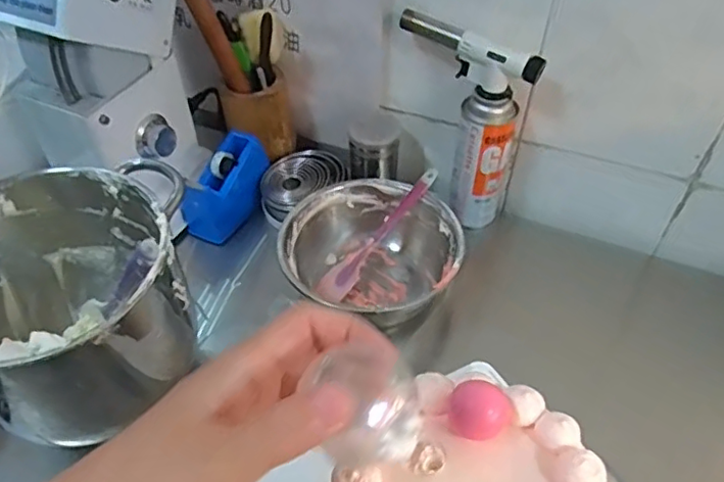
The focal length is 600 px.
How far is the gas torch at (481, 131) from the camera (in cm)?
75.4
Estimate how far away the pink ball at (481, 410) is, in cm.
36.1
